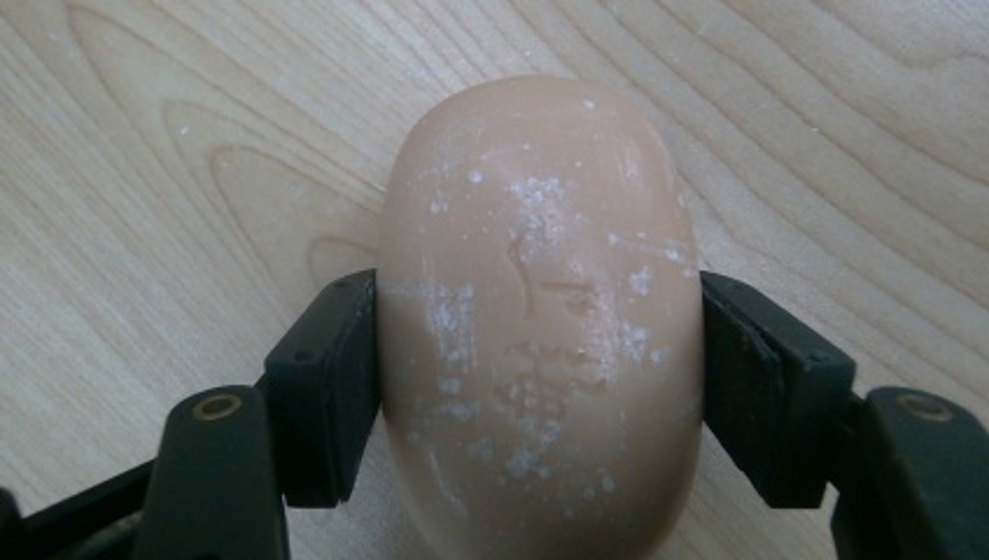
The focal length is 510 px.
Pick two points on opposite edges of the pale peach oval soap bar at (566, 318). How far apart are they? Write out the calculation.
True size ≈ 4.9 cm
Edges: (379, 318), (700, 318)
Apparent size = 700 − 379 = 321 px
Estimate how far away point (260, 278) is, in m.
0.11
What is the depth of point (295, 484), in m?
0.07
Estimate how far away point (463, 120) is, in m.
0.08
